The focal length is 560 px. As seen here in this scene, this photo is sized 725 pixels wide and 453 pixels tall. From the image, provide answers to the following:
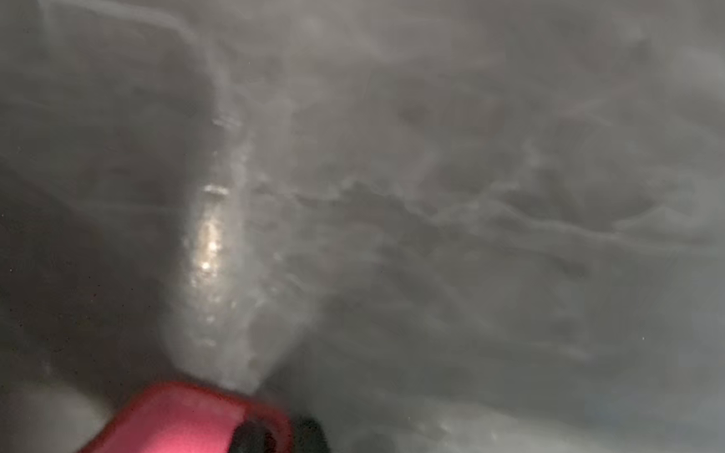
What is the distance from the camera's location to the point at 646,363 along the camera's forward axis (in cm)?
9.3

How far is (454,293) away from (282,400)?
0.111 ft

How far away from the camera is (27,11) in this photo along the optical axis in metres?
0.069

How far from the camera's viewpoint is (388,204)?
0.082 m

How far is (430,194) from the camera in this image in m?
0.082

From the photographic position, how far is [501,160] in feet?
0.260

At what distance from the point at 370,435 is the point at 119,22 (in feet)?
0.242

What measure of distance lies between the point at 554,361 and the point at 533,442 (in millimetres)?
15

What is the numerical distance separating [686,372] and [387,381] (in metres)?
0.042

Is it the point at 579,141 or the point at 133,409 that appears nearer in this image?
the point at 579,141

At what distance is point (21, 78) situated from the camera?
0.074 meters

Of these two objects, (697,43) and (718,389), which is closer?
(697,43)

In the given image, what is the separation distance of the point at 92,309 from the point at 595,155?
7.9 centimetres

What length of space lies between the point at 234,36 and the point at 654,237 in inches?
2.43

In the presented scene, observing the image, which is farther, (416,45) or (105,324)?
(105,324)

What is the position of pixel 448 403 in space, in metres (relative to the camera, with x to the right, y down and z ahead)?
(0.013, 0.025, 0.098)

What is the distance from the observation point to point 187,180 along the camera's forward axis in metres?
0.081

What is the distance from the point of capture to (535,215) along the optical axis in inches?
3.26

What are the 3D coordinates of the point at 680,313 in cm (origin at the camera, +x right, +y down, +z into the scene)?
(4.3, 1.0, 8.9)

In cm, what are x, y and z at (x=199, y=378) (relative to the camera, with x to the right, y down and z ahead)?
(-2.8, 2.3, 9.7)

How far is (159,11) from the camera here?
70 mm
